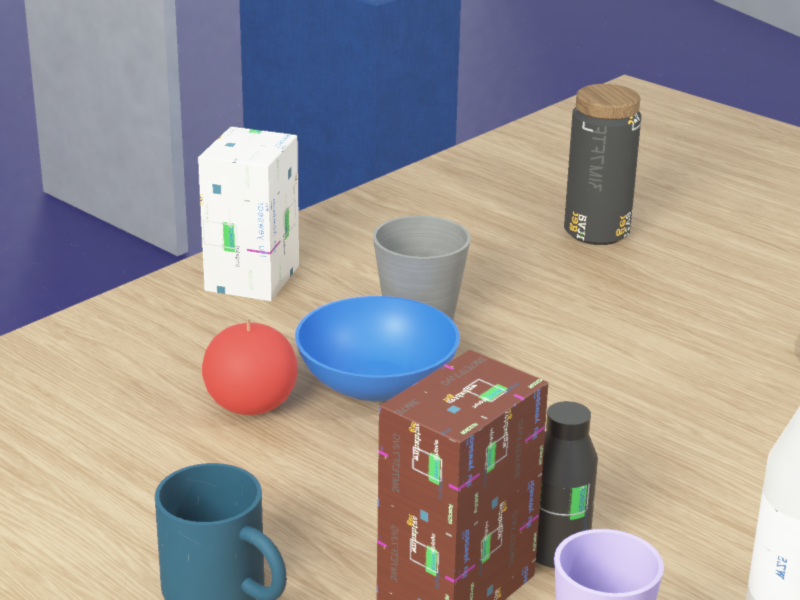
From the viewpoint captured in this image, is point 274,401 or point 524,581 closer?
point 524,581

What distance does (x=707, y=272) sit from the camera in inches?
59.57

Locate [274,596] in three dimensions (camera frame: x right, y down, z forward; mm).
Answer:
(-83, 195, 1028)

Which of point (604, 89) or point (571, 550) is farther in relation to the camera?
point (604, 89)

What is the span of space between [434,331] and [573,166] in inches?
11.35

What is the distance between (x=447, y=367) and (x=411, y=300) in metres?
0.326

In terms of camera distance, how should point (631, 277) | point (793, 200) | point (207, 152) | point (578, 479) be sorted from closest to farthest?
point (578, 479), point (207, 152), point (631, 277), point (793, 200)

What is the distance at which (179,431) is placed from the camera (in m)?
1.251

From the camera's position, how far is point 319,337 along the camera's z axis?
1337 mm

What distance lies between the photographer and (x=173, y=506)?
107.4 cm

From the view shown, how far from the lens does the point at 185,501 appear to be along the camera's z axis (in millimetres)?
1082

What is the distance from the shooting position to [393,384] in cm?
124.9

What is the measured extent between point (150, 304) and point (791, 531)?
678mm

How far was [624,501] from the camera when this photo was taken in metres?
1.177

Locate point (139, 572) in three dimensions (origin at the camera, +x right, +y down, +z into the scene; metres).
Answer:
(-0.182, 0.190, 1.092)

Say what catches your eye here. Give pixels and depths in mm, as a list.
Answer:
- mug (216, 546): 1025 mm

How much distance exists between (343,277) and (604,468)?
0.380 metres

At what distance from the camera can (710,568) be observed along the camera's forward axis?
3.632 feet
